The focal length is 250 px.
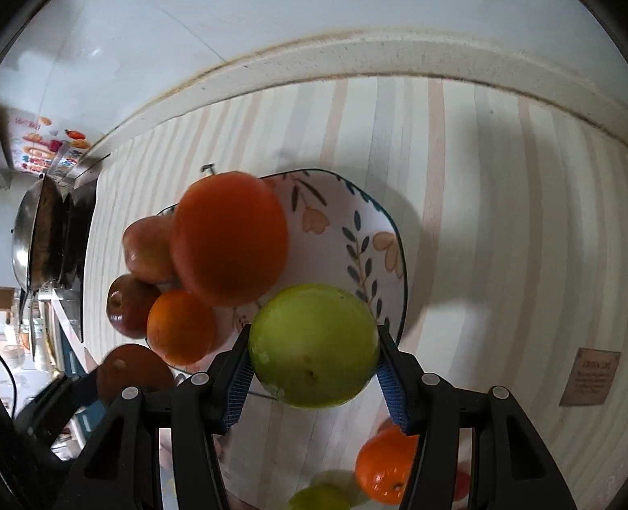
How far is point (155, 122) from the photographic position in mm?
301

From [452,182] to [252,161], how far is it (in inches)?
6.79

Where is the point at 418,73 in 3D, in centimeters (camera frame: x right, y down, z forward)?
(9.2, -16.3, 16.5)

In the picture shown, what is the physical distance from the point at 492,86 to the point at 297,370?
0.256 metres

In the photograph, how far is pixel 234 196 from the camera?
0.127m

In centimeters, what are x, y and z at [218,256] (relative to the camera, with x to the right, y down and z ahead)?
(-5.0, 0.1, 12.5)

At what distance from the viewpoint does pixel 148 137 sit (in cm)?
32.2

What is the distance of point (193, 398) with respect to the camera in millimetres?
63

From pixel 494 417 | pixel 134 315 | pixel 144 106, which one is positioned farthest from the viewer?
pixel 144 106

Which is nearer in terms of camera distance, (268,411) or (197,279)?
(197,279)

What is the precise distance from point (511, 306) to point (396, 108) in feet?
0.568

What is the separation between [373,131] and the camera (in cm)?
17.8

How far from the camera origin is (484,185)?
142 millimetres

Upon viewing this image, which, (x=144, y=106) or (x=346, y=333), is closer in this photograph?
(x=346, y=333)

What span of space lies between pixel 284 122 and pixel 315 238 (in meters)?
0.121

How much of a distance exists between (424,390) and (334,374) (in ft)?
0.103

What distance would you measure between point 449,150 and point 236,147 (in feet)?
0.644

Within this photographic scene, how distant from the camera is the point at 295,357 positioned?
0.260 ft

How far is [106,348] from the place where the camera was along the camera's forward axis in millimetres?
316

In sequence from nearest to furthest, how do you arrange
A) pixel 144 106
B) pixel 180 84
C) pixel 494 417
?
1. pixel 494 417
2. pixel 180 84
3. pixel 144 106

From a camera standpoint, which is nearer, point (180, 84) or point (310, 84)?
point (310, 84)

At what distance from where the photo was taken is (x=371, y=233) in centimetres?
15.0

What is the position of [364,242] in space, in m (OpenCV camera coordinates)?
(0.032, -0.008, 0.156)
